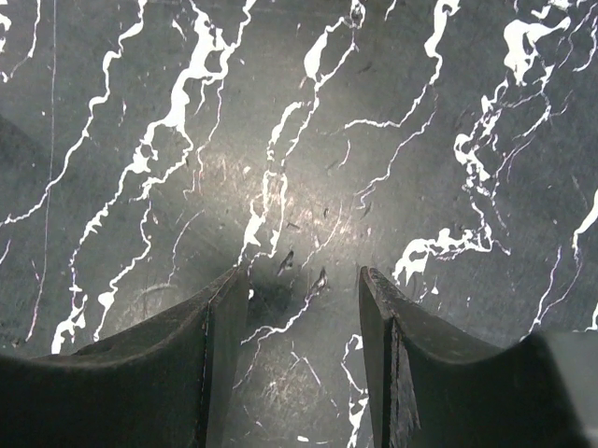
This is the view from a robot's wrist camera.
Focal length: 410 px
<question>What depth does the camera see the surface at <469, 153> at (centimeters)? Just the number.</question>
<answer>23.5</answer>
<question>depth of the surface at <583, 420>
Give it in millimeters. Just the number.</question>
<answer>28</answer>
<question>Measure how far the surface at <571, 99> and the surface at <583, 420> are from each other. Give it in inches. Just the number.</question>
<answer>11.1</answer>
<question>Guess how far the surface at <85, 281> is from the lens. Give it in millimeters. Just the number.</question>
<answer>202</answer>
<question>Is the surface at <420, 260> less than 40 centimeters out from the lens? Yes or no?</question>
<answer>Yes</answer>
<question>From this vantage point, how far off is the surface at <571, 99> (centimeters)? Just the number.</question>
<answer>24.6</answer>
